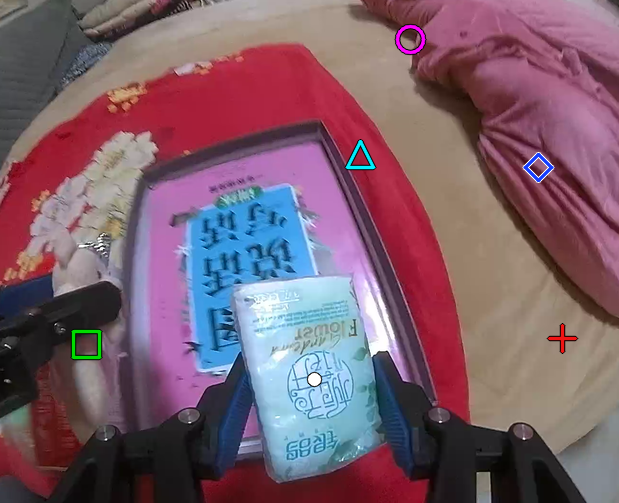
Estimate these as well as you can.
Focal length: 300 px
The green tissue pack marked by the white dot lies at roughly 95 mm from the camera.
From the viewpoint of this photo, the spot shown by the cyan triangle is 312 mm away.
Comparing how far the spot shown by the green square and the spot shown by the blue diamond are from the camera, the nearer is the spot shown by the green square.
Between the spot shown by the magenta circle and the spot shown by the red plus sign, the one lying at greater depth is the spot shown by the magenta circle.
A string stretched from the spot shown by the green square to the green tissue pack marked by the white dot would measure 101 mm.
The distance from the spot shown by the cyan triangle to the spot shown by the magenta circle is 552 mm.
